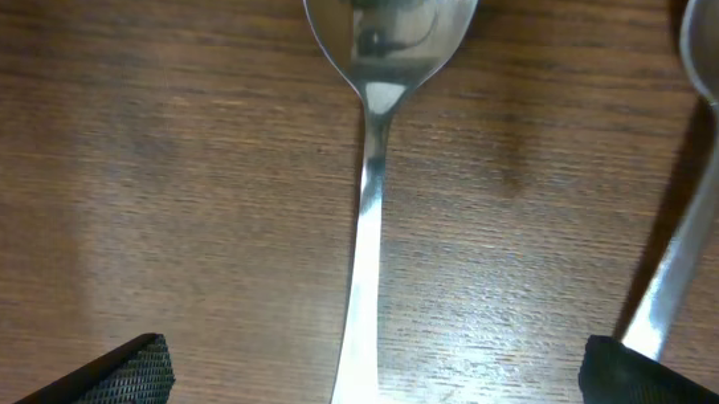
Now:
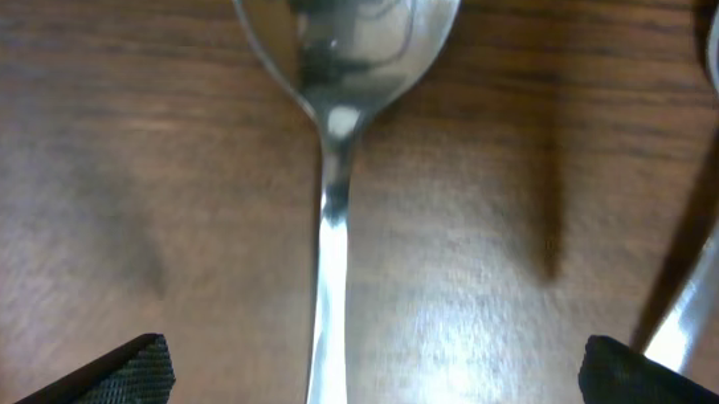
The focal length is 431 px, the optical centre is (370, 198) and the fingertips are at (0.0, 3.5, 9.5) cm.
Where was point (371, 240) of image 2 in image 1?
[401, 200]
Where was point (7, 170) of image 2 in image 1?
[109, 138]
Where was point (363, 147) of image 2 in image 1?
[397, 122]
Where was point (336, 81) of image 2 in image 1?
[380, 63]
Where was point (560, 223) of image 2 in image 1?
[562, 190]
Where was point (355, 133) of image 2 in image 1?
[392, 107]
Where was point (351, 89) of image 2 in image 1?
[391, 70]
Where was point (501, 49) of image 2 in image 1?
[510, 42]
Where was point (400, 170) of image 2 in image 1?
[427, 142]
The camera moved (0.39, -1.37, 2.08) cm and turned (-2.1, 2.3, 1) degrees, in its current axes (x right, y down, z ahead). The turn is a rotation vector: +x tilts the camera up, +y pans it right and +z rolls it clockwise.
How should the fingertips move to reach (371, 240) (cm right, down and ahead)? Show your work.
Match in image 1: (401, 200)
Lens distortion: small
With the camera's turn undone = (401, 200) rotated by (2.1, -2.3, -1) degrees = (384, 184)
Parallax in y = 184 - 240 = -56 px
Pixels from centre = 184 - 198 = -14 px
Depth = (focal length * move down - pixels from centre * move ahead) / parallax = (431 * (-1.37) - (-14) * 2.08) / (-56) = (-590.47 - (-29.12)) / (-56) = -561.35 / (-56) = 10.0 cm
Right of the camera = (x - centre x) * depth / focal length = (371 - 370) * 10.0 / 431 = 0.0 cm
Down from the camera = (y - centre y) * depth / focal length = (240 - 198) * 10.0 / 431 = 1.0 cm
Offset = (right, down, depth) - fingertips = (0.0, 1.0, 10.0) - (0.0, 3.5, 9.5) = (0.0, -2.5, 0.5) cm
Between the fingers? no
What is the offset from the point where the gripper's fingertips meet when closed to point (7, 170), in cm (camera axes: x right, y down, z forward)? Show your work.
Match in image 1: (109, 138)
Lens distortion: small
With the camera's turn undone = (109, 138) rotated by (2.1, -2.3, -1) degrees = (82, 125)
Parallax in x = 82 - 7 = 75 px
Pixels from centre = 82 - 370 = -288 px
Depth = (focal length * move right - pixels from centre * move ahead) / parallax = (431 * 0.39 - (-288) * 2.08) / 75 = (168.09 - (-599.04)) / 75 = 767.13 / 75 = 10.2 cm
Right of the camera = (x - centre x) * depth / focal length = (7 - 370) * 10.2 / 431 = -8.6 cm
Down from the camera = (y - centre y) * depth / focal length = (170 - 198) * 10.2 / 431 = -0.7 cm
Offset = (right, down, depth) - fingertips = (-8.6, -0.7, 10.2) - (0.0, 3.5, 9.5) = (-8.6, -4.2, 0.7) cm
Between the fingers? no
